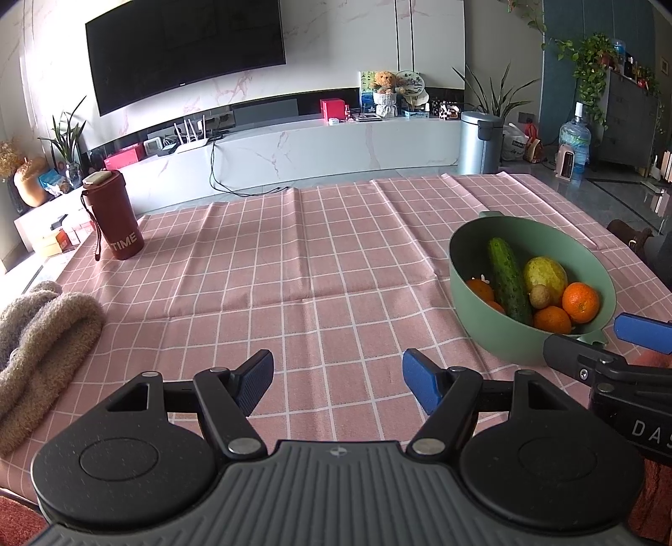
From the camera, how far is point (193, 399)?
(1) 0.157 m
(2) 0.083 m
2

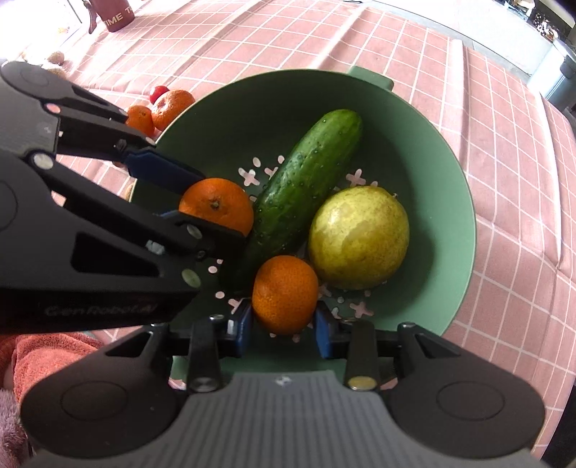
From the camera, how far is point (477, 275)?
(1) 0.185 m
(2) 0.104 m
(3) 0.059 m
1

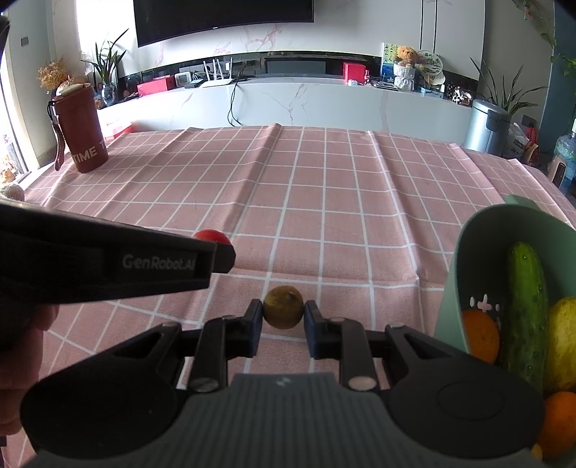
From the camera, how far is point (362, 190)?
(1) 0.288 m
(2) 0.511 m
1

